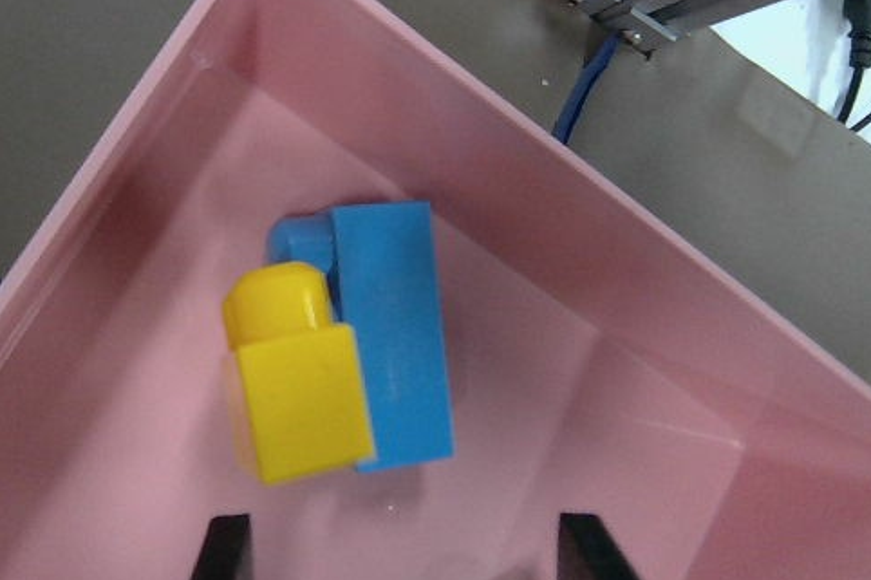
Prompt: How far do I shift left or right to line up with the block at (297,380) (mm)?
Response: 28 left

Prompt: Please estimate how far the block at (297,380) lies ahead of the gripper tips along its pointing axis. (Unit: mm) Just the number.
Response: 98

